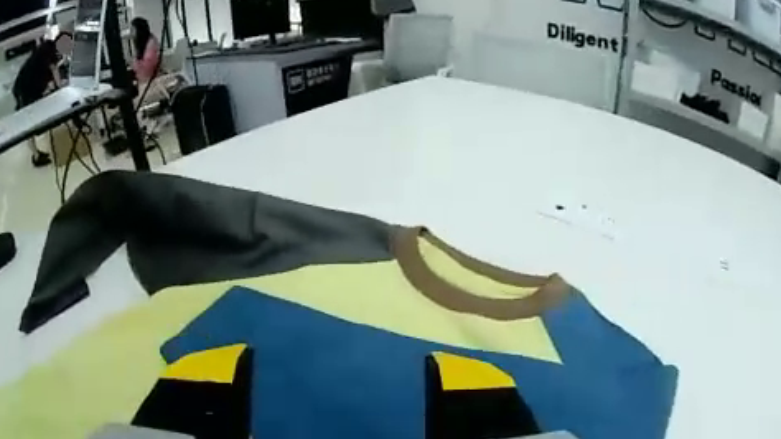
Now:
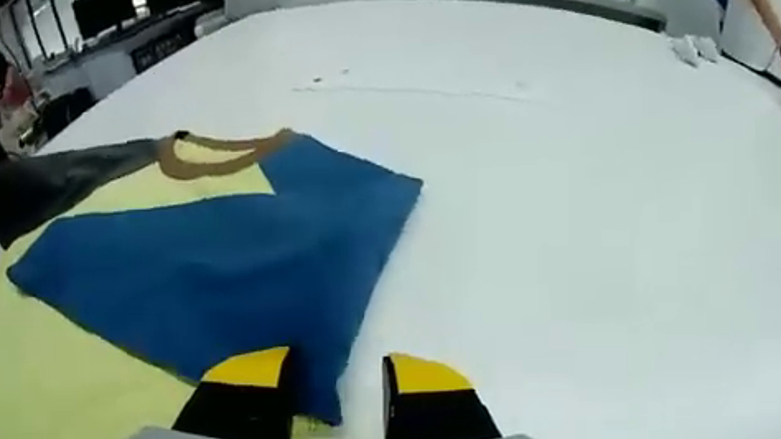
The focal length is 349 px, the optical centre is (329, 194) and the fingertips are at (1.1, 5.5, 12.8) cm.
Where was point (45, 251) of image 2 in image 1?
[218, 332]
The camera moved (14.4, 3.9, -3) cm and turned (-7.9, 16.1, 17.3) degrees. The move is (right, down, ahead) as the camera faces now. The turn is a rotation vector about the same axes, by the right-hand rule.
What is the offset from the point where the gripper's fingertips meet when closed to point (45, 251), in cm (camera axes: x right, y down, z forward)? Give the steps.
Match in image 1: (218, 332)
Lens distortion: too large to triangulate
Depth ~ 21.9 cm
Right of the camera ~ -24.0 cm
Down from the camera ~ 4.8 cm
Offset = (right, down, depth) - fingertips = (-24.0, 4.8, 21.9) - (1.1, 5.5, 12.8) = (-25.1, -0.7, 9.1) cm
Is that point where the fingertips would close? no
